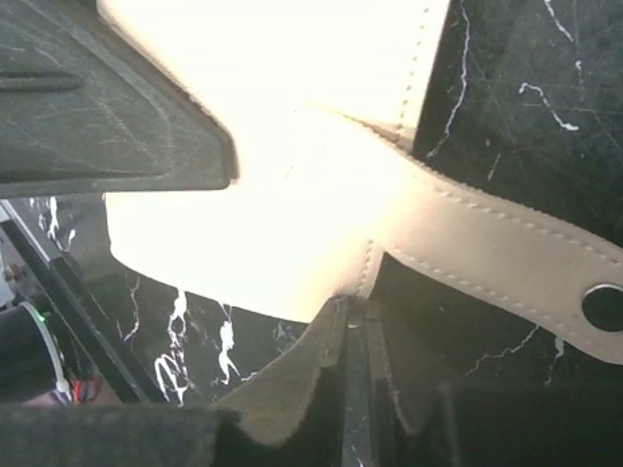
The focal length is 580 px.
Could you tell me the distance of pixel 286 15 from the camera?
116 mm

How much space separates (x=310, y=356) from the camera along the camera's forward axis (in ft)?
0.346

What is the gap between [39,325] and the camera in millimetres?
389

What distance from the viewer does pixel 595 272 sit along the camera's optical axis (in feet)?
0.319

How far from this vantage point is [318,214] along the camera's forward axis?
0.135 metres

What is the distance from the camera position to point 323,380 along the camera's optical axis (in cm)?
9.4

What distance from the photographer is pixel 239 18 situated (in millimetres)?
119

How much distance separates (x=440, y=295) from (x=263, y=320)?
0.083m

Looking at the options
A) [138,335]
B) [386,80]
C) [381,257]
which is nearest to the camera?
[386,80]

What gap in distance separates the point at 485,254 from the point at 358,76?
0.143 feet

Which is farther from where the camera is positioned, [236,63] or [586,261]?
[236,63]

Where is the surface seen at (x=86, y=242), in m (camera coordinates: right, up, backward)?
(-0.119, -0.005, -0.322)

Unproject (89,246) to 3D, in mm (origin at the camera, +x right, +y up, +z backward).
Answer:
(-118, -7, -322)

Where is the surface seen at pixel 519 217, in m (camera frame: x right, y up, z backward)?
(0.038, 0.003, -0.103)

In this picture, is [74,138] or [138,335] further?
[138,335]

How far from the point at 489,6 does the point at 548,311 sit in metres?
0.058

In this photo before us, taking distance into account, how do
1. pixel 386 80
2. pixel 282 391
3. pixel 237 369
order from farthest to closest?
pixel 237 369 > pixel 386 80 > pixel 282 391

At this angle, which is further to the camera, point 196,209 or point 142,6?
point 196,209

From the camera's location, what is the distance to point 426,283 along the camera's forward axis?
0.136 meters

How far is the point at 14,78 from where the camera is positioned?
12.3 centimetres

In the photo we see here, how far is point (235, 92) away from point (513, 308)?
7.4 cm

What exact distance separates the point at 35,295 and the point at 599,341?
397 mm

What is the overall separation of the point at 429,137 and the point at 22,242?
0.383 meters
